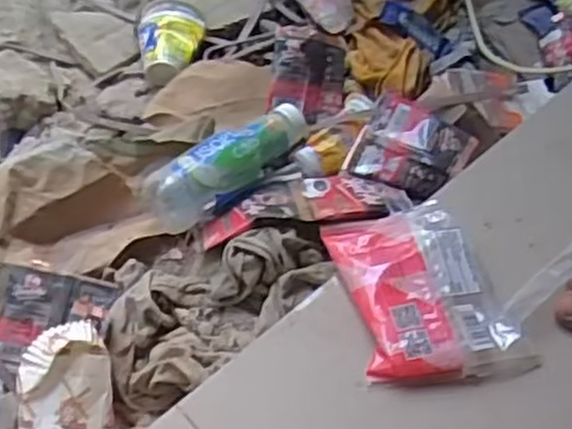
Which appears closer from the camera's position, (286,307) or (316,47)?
(286,307)

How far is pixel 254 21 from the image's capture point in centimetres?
86.2

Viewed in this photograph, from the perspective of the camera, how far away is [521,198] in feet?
2.208

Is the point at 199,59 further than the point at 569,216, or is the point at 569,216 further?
the point at 199,59

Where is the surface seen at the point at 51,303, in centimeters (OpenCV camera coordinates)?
(-20.2, 7.7, 65.5)

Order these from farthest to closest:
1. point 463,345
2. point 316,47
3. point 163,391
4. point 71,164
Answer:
point 316,47 > point 71,164 > point 163,391 > point 463,345

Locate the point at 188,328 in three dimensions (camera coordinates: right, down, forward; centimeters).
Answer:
(-8.5, 9.9, 66.0)

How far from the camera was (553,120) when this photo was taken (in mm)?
722

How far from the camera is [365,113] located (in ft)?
2.518

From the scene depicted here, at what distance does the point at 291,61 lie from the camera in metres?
0.796

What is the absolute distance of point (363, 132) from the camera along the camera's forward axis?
0.762 m

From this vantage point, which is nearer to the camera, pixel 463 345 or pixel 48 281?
pixel 463 345

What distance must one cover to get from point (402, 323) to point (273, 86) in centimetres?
32.0

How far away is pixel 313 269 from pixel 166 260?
14.2 cm

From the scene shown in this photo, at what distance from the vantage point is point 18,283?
65.3cm

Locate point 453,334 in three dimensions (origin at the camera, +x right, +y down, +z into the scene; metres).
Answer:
(0.128, 0.091, 0.577)

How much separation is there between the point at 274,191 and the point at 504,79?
30.1 centimetres

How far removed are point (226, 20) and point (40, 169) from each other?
0.956 feet

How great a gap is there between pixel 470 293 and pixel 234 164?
0.244m

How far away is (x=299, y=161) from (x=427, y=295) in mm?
227

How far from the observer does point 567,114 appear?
2.376 feet

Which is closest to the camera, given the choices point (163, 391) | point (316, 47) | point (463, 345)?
point (463, 345)

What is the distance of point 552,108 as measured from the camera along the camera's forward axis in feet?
2.417
